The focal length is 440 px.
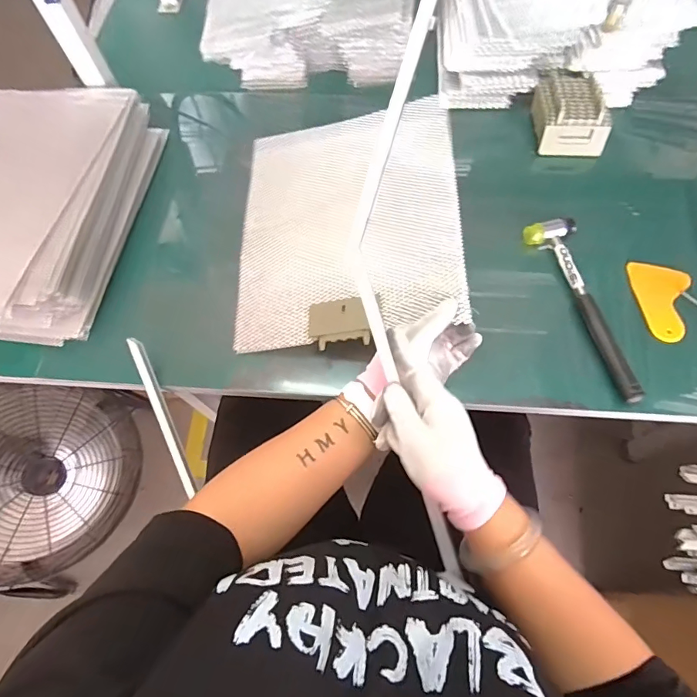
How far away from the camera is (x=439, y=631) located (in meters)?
0.291

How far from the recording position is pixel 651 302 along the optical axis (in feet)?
1.746

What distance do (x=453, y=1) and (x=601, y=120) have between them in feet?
0.917

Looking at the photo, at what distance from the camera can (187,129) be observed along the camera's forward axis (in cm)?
107.0

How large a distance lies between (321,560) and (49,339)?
41.9 centimetres

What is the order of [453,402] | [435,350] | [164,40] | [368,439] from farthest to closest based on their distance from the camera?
[164,40], [435,350], [368,439], [453,402]

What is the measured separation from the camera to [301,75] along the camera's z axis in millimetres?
724

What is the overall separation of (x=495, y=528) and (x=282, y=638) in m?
0.193

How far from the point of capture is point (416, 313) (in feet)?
1.580

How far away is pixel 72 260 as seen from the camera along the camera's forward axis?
52.0 centimetres

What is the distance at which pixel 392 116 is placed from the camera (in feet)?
1.262

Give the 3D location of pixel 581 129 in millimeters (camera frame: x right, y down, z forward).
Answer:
(315, -296, 601)

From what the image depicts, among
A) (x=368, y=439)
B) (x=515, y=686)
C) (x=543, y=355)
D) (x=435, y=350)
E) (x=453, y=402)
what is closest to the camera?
(x=515, y=686)

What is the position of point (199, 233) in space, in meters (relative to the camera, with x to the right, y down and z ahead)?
(-0.424, -0.327, 1.262)

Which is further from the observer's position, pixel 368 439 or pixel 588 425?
pixel 588 425

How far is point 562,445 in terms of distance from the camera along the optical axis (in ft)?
3.997

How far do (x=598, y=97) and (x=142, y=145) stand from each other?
0.636 metres

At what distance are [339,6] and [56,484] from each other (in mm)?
1025

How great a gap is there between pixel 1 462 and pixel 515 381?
47.93 inches

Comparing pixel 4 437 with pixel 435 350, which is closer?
pixel 435 350

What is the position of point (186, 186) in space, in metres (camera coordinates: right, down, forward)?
(-0.432, -0.432, 1.184)

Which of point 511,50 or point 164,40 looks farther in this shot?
point 164,40

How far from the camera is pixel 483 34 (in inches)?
22.94
